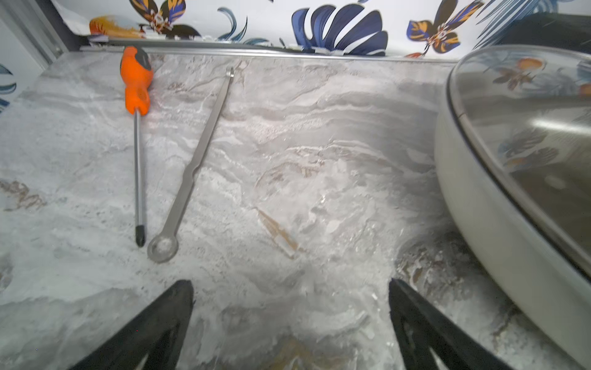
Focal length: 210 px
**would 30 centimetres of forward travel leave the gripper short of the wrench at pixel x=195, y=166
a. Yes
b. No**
b

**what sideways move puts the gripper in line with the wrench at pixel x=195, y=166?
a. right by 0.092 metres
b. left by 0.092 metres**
b

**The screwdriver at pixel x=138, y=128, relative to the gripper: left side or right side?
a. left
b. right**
a

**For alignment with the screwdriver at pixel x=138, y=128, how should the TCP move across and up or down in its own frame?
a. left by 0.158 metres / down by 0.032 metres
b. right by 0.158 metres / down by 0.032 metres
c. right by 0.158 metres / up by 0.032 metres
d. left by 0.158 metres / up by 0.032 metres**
d

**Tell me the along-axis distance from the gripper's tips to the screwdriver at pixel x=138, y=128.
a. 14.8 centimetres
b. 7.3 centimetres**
a

